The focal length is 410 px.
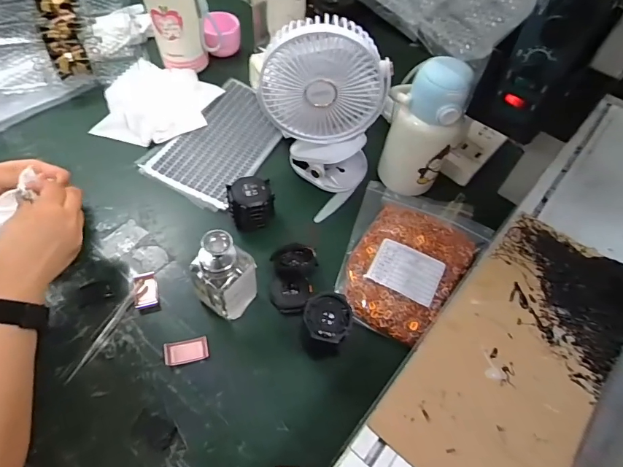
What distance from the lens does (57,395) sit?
0.40 meters

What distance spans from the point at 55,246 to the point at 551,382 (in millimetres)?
449

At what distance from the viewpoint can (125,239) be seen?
0.51m

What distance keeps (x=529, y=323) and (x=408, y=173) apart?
10.33 inches

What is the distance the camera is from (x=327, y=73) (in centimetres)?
46.3

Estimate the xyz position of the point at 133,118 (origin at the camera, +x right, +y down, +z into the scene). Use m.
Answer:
(-0.256, -0.166, 0.584)

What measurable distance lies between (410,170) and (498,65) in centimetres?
15.6

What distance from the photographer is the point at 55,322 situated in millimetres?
438

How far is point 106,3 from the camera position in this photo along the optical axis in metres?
0.71

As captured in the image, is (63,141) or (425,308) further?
(63,141)

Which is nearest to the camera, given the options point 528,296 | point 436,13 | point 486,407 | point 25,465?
point 486,407

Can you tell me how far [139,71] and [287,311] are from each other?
1.503 ft

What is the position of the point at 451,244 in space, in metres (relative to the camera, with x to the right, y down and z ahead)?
(0.173, 0.013, 0.503)

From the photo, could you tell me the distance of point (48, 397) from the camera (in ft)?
1.31

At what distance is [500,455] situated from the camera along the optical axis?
0.27 meters

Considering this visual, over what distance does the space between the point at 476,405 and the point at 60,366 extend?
15.55 inches

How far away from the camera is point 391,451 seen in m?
0.27

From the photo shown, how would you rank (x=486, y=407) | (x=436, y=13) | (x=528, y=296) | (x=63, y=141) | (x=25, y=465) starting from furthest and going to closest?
(x=63, y=141) → (x=436, y=13) → (x=25, y=465) → (x=528, y=296) → (x=486, y=407)

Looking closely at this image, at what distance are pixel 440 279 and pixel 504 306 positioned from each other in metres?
0.15

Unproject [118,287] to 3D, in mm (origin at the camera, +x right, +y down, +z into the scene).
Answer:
(-223, 63, 468)

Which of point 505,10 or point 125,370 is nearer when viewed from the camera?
point 125,370

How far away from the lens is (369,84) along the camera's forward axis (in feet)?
1.57

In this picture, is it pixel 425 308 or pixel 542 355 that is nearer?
pixel 542 355
